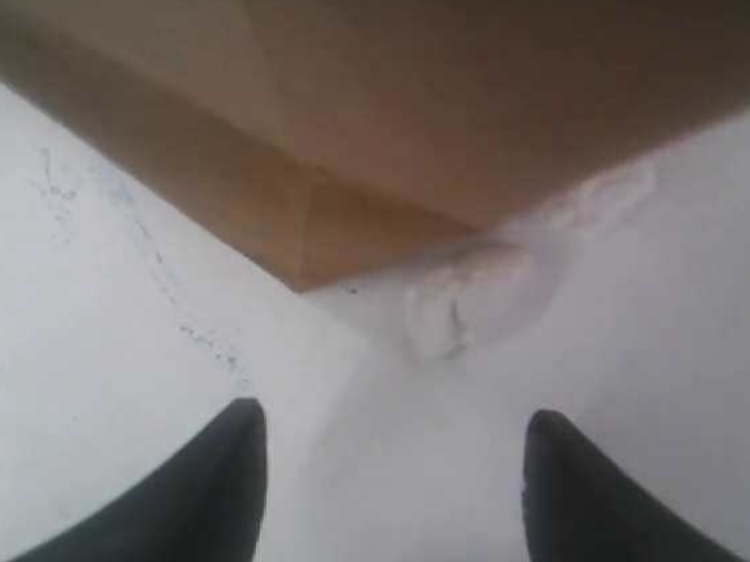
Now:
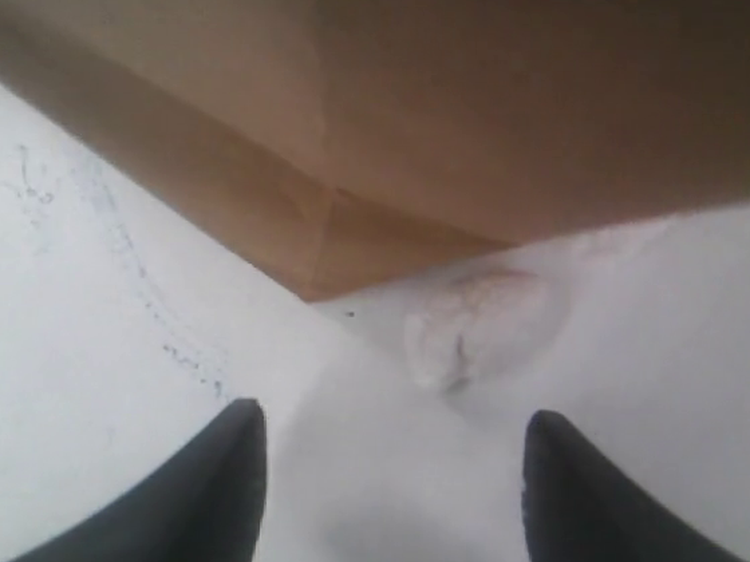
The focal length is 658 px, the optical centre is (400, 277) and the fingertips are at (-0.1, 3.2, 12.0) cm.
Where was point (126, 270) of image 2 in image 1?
[144, 259]
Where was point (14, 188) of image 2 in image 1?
[39, 186]
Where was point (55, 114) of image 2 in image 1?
[62, 116]
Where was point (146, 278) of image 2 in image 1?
[162, 265]
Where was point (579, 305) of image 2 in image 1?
[563, 274]
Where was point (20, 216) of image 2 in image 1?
[45, 212]
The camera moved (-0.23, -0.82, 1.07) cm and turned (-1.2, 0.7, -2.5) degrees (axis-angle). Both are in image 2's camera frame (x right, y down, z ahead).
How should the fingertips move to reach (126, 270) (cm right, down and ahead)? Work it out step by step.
Match in image 1: (144, 259)
Lens distortion: small
With the camera's turn undone = (144, 259) rotated by (1.2, -0.7, 2.5) degrees = (136, 234)
Disparity in y = 234 - 270 = -36 px
Pixels from centre = 234 - 277 = -43 px
Depth = (focal length * move down - pixels from centre * move ahead) / disparity = (658 * (-0.82) - (-43) * 1.07) / (-36) = (-539.56 - (-46.01)) / (-36) = -493.55 / (-36) = 13.7 cm
Right of the camera = (x - centre x) * depth / focal length = (126 - 400) * 13.7 / 658 = -5.7 cm
Down from the camera = (y - centre y) * depth / focal length = (270 - 277) * 13.7 / 658 = -0.1 cm
Offset = (right, down, depth) - fingertips = (-5.7, -0.1, 13.7) - (-0.1, 3.2, 12.0) = (-5.6, -3.3, 1.7) cm
Between the fingers? no
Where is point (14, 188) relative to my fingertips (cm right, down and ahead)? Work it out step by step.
Match in image 1: (39, 186)
Lens distortion: small
With the camera's turn undone = (39, 186) rotated by (1.2, -0.7, 2.5) degrees = (32, 155)
Disparity in y = 155 - 188 = -33 px
Pixels from centre = 155 - 277 = -122 px
Depth = (focal length * move down - pixels from centre * move ahead) / disparity = (658 * (-0.82) - (-122) * 1.07) / (-33) = (-539.56 - (-130.54)) / (-33) = -409.02 / (-33) = 12.4 cm
Right of the camera = (x - centre x) * depth / focal length = (14 - 400) * 12.4 / 658 = -7.3 cm
Down from the camera = (y - centre y) * depth / focal length = (188 - 277) * 12.4 / 658 = -1.7 cm
Offset = (right, down, depth) - fingertips = (-7.3, -1.7, 12.4) - (-0.1, 3.2, 12.0) = (-7.2, -4.9, 0.4) cm
Between the fingers? no
